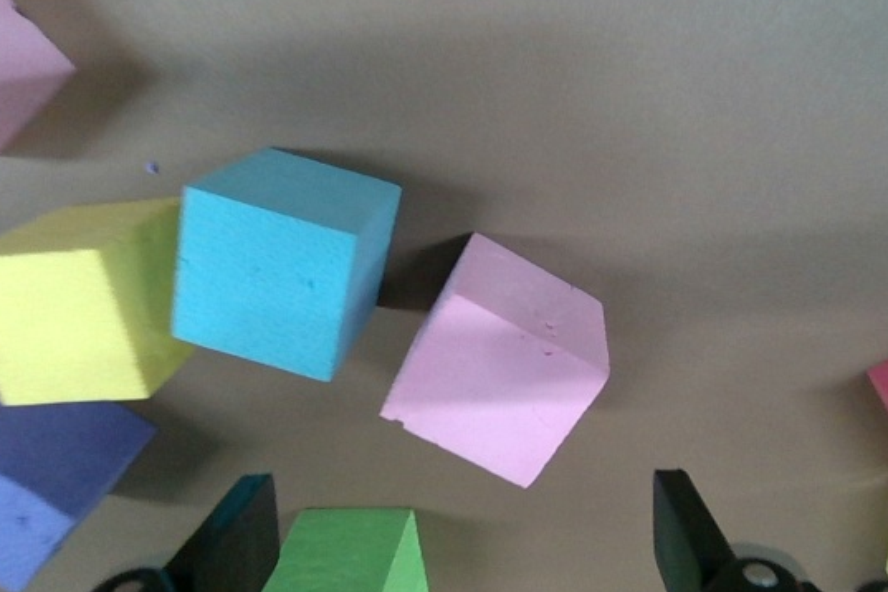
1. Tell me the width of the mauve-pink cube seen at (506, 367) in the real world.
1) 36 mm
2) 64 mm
2) 64 mm
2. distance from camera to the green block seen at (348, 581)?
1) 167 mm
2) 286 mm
2) 286 mm
